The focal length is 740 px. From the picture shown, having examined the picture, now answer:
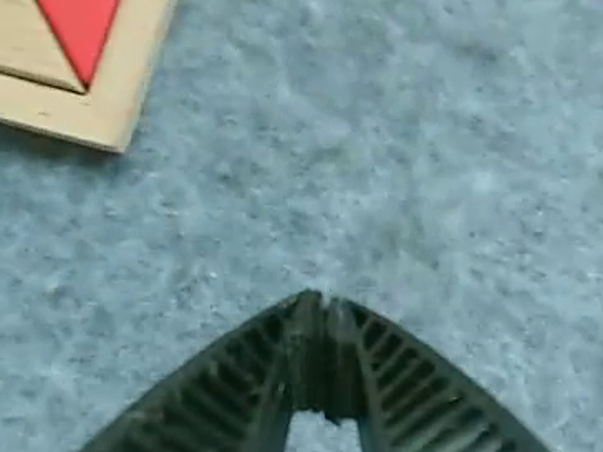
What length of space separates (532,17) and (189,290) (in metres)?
0.10

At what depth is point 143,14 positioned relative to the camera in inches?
6.48

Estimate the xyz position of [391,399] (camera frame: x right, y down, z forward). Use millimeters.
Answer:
(12, 23, 100)

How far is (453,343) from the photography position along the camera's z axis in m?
0.17

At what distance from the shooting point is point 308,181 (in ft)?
0.56

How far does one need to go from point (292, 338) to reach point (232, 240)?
58 millimetres

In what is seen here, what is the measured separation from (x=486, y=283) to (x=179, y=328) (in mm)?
69

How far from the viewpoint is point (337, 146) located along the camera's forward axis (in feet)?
0.56

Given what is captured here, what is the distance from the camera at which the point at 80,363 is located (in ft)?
0.54

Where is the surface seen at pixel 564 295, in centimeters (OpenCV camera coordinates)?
(6.1, 1.6, 17.0)

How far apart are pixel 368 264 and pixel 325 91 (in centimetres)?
4.1

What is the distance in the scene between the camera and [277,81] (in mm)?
173

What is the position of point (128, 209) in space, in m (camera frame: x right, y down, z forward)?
(-0.038, -0.004, 0.170)

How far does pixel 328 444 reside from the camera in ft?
0.54

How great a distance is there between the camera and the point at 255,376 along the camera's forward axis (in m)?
0.11

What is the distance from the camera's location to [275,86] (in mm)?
173

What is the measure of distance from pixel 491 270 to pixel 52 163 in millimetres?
101

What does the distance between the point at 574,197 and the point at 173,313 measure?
0.313 ft
